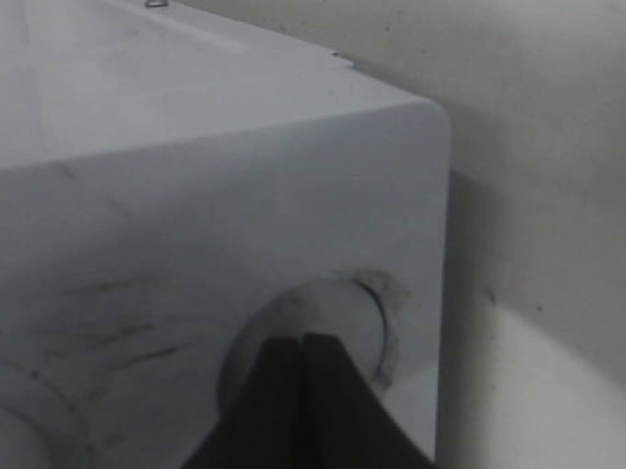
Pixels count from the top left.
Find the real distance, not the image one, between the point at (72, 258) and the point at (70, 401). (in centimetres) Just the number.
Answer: 2.3
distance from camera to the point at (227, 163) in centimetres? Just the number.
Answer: 10.5
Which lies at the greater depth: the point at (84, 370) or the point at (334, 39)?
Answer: point at (334, 39)
